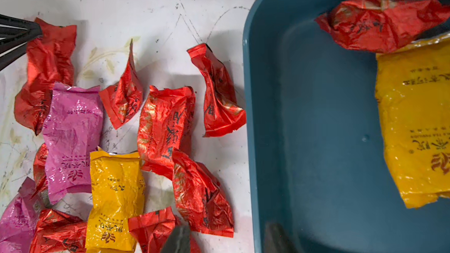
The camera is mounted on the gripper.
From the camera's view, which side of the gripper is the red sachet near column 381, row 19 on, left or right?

Right.

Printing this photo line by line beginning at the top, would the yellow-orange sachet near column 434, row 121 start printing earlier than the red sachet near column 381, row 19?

No.

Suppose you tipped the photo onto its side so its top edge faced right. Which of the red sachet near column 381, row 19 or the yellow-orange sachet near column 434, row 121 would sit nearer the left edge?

The yellow-orange sachet.

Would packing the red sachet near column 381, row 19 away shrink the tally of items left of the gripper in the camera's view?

No.

